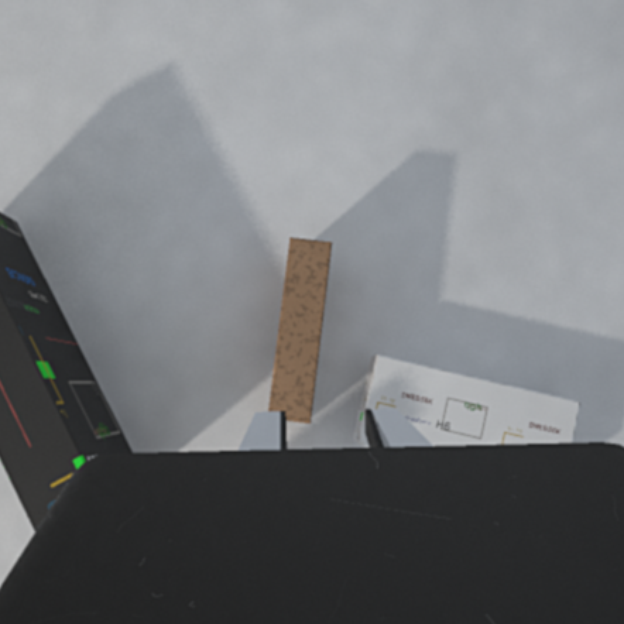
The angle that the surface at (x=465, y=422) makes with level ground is 0 deg.
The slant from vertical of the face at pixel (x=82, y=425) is 0 deg.
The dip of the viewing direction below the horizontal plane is 83 deg.
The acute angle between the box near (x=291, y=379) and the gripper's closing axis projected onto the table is 82 deg.
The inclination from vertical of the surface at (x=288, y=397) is 90 deg.
